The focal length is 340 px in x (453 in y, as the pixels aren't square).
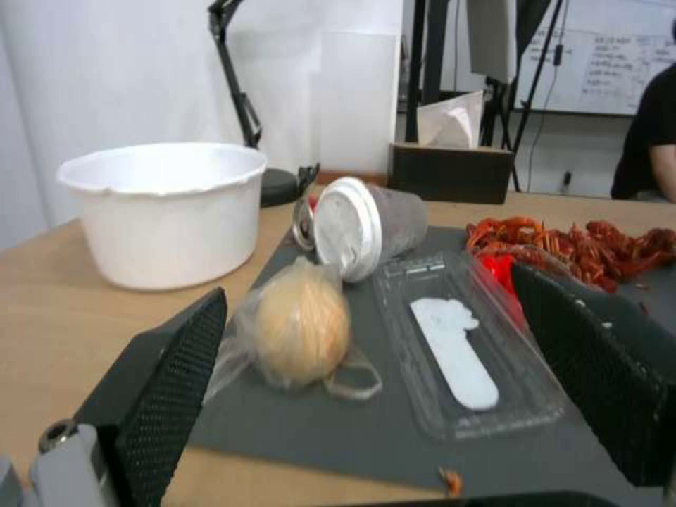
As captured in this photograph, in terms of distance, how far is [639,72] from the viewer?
2.330 metres

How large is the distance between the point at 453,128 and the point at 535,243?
0.282m

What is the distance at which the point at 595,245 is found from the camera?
43.7 centimetres

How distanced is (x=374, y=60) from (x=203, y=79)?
398 mm

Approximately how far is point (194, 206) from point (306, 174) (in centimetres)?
42.9

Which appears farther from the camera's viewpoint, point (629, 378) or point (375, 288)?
point (375, 288)

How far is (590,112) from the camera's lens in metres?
2.436

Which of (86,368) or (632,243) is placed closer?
(86,368)

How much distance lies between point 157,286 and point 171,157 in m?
0.206

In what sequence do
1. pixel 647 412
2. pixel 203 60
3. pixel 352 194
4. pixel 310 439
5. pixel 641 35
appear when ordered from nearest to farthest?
pixel 647 412, pixel 310 439, pixel 352 194, pixel 203 60, pixel 641 35

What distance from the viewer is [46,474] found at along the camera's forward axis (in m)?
0.060

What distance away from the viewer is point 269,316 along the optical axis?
26.1 centimetres

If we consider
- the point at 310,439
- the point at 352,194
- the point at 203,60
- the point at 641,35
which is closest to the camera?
the point at 310,439

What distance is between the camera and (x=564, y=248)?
0.433 metres

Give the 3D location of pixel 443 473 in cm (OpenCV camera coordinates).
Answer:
(6.6, 9.9, 21.2)

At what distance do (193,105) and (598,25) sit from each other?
269.1 cm

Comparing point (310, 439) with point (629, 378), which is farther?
point (310, 439)

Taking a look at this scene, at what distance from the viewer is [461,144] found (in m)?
0.690

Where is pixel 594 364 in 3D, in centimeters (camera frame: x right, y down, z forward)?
(6.2, 1.9, 8.2)

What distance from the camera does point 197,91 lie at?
805 mm

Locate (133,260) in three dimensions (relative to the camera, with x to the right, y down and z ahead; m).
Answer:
(-0.211, 0.001, 0.356)

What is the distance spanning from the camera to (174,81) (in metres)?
0.804

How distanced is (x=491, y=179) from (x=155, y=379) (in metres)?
0.704
